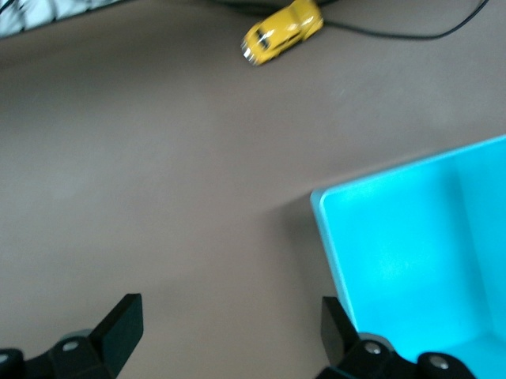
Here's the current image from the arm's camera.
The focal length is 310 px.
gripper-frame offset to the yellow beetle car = 6.7 cm right, then 24.8 cm up, then 25.3 cm forward
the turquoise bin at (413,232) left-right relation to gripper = Right
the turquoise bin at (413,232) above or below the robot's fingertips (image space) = Above
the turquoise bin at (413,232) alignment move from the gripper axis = 25.3 cm right, then 3.7 cm down
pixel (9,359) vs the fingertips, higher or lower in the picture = Lower
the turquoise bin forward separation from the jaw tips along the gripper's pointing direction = 29.0 cm
